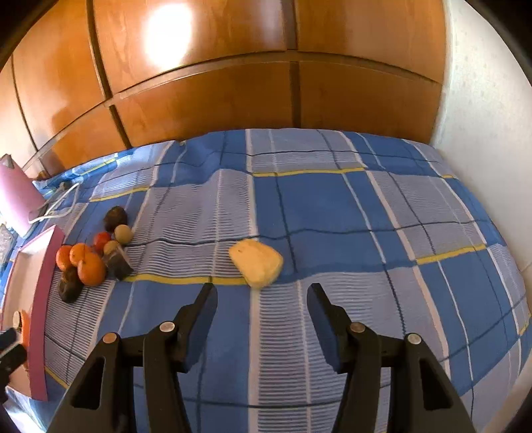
Input: How much is the width of the yellow fruit seen at [259, 263] in cm? Format: JSON
Output: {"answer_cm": 3.5}
Input: The dark round fruit seen at [117, 217] is how far from the red fruit seen at [102, 238] in cm? Format: JSON
Output: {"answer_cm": 3.9}
